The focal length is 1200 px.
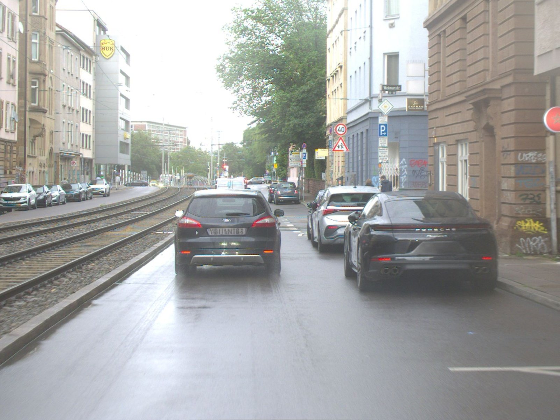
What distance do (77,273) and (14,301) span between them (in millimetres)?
4712

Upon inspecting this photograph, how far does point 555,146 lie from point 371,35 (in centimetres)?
3706

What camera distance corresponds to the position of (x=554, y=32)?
2241cm

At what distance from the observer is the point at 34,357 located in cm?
1101

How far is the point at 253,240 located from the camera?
19280 millimetres

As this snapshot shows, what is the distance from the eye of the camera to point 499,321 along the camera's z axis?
13.3 meters

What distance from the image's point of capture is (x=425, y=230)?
16280 millimetres

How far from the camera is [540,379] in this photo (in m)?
9.38

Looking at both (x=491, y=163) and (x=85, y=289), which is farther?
(x=491, y=163)

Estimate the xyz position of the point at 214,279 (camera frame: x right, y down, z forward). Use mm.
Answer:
(-1049, 1101, 19033)

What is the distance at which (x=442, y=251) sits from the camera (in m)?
16.1

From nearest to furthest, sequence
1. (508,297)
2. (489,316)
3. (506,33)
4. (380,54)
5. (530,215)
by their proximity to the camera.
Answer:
(489,316)
(508,297)
(530,215)
(506,33)
(380,54)

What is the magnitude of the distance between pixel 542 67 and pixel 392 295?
1117 cm

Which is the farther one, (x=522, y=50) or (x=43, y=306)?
(x=522, y=50)

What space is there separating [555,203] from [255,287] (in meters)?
10.8

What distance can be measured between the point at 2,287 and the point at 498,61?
15570mm

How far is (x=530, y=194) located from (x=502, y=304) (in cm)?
1090

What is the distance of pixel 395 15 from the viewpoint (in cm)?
5536

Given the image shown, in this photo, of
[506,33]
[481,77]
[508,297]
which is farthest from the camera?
[481,77]

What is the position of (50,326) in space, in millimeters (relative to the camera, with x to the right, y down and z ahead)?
(-2352, 1179, 12257)

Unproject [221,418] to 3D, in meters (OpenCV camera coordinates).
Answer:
(-0.39, 1.37, 7.94)

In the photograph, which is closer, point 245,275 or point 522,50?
point 245,275

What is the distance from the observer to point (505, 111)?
1076 inches
